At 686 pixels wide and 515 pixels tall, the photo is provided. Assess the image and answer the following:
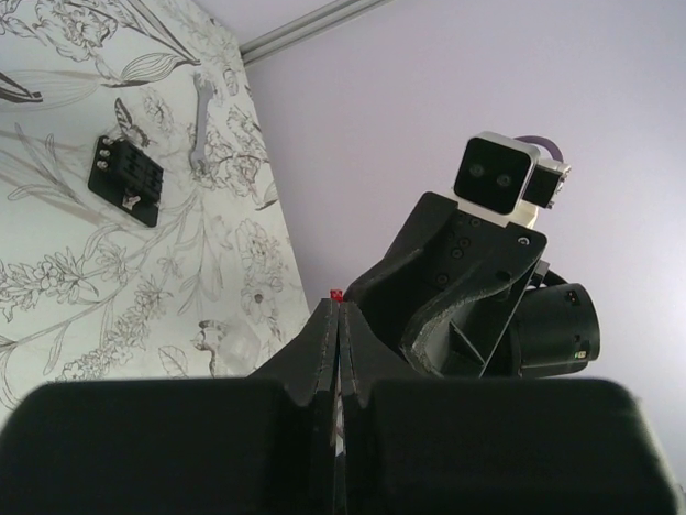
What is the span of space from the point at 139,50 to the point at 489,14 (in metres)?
0.606

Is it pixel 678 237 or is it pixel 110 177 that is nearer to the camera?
pixel 110 177

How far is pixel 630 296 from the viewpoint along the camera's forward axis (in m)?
0.743

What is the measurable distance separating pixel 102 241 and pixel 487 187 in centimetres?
35.4

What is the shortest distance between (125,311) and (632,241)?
2.572ft

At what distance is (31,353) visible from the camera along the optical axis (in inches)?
12.70

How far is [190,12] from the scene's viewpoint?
0.690 m

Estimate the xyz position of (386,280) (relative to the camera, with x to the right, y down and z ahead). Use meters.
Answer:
(0.019, 0.010, 0.187)

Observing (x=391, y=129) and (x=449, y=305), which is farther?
(x=391, y=129)

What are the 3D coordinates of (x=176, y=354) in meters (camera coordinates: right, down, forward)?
(-0.179, 0.105, 0.462)

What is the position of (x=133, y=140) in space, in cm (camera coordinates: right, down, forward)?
(-24.0, -13.4, 49.0)

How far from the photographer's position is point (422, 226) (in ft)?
0.782

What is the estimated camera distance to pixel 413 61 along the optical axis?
0.814 m

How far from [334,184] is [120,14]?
17.18 inches

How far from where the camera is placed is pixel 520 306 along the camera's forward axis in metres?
0.298

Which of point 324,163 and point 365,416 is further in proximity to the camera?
point 324,163

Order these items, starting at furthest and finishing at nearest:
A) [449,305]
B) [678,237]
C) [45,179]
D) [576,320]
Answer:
[678,237] → [45,179] → [576,320] → [449,305]

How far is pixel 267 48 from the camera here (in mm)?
873

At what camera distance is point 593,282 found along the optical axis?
753mm

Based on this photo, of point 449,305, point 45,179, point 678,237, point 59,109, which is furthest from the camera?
point 678,237

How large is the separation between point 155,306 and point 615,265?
73.5 centimetres

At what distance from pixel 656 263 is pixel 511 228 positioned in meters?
0.665

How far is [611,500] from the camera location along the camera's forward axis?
0.028 m
